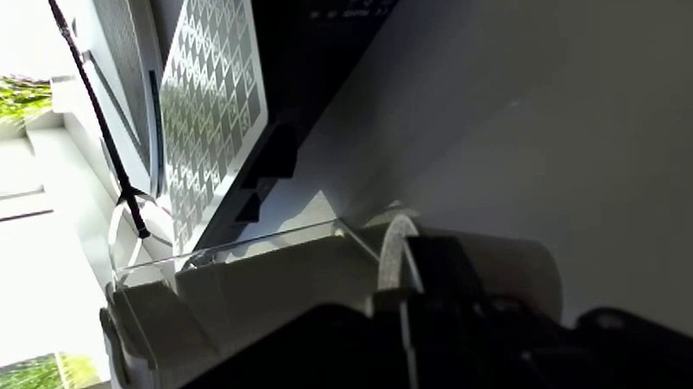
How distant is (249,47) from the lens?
0.38m

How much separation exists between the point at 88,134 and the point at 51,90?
0.15 meters

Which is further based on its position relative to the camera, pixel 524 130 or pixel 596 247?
pixel 524 130

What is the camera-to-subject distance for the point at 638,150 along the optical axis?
0.897ft

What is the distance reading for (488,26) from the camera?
0.33 meters

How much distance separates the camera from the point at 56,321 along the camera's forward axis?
5.128ft

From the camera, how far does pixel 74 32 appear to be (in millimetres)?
1282

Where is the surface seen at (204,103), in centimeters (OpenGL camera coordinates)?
(-10.8, 6.9, -47.9)

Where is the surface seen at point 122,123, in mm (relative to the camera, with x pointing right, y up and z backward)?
(-384, 121, -1070)

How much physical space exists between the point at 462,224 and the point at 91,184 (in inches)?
53.77

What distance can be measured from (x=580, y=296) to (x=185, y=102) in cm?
37.0

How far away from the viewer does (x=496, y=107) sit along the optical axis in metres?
0.34

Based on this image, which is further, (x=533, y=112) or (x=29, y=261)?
(x=29, y=261)

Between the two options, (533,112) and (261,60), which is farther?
(261,60)

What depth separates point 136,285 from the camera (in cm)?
41.2

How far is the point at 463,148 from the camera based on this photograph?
0.37 metres

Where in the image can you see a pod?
[511, 271]

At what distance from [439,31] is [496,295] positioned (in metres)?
0.26
